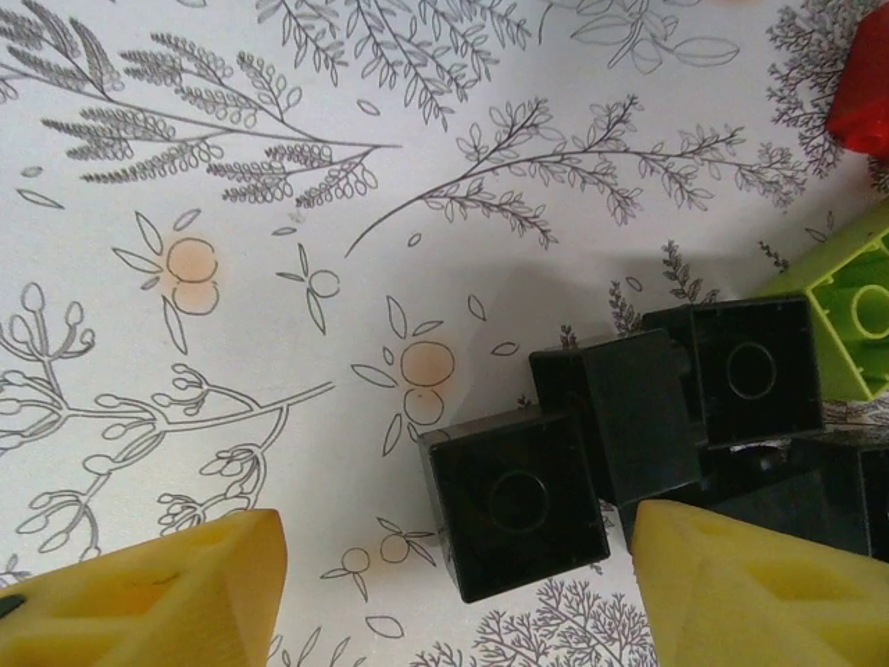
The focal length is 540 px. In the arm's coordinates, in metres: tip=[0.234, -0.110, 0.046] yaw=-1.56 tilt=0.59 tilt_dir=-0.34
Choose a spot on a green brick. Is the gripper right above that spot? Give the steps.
Green brick: pixel (843, 274)
Where the gripper would land: (444, 515)
Gap right in the picture ≈ 0.103 m
Gap up in the picture ≈ 0.052 m
Picture right, in the arm's axes = (cos(yaw), sin(yaw)) = (cos(-1.56), sin(-1.56)) = (0.011, -1.000)
Picture up, in the arm's axes = (-sin(yaw), cos(yaw)) = (1.000, 0.011)
Move = gap right × picture right + gap up × picture up = 0.103 × (0.011, -1.000) + 0.052 × (1.000, 0.011) = (0.053, -0.102) m
Goal = tip + move = (0.234, -0.110) + (0.053, -0.102) = (0.287, -0.212) m
Length of the move = √(0.053² + (-0.102)²) = 0.115 m
Lined up (within 0.02 m)? 0.115 ≥ 0.02, so no
